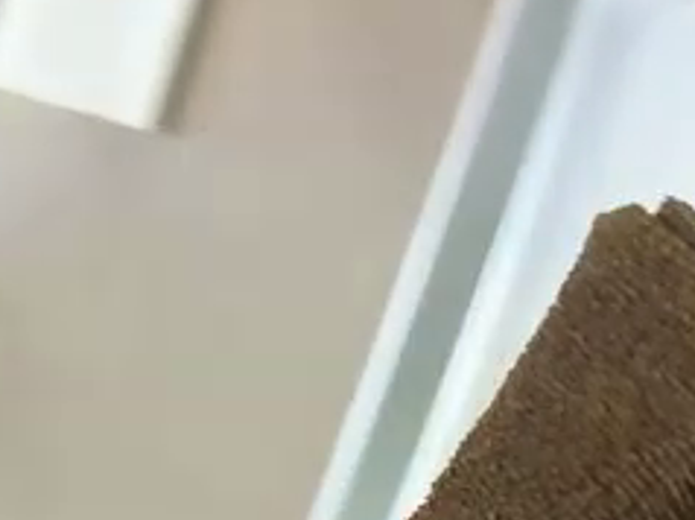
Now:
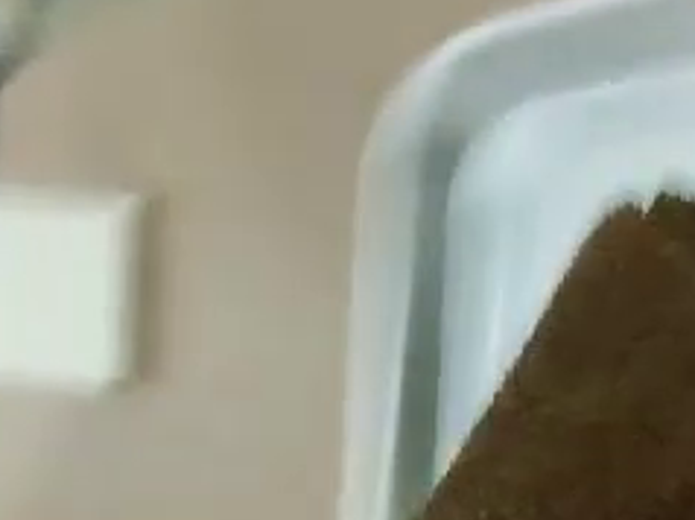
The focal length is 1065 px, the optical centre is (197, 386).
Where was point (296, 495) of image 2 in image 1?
[336, 245]
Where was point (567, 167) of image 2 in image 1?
[693, 0]
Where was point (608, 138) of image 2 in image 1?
out of view
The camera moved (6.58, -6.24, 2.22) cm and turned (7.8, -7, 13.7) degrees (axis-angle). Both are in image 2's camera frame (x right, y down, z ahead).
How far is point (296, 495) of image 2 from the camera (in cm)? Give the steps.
In image 1: (336, 245)
Lens distortion: small
Without the rotation = (336, 245) rotated by (-7.8, 7, -13.7) degrees = (447, 343)
Parallax in y = 343 − 495 = -152 px
Pixels from centre = 343 − 386 = -43 px
Depth = (focal length × move down − pixels from centre × move ahead) / parallax = (1065 × (-6.24) − (-43) × 2.22) / (-152) = (-6645.6 − (-95.46)) / (-152) = -6550.14 / (-152) = 43.1 cm
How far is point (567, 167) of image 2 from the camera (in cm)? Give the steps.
In image 1: (693, 0)
Lens distortion: too large to triangulate
Depth ≈ 27.9 cm
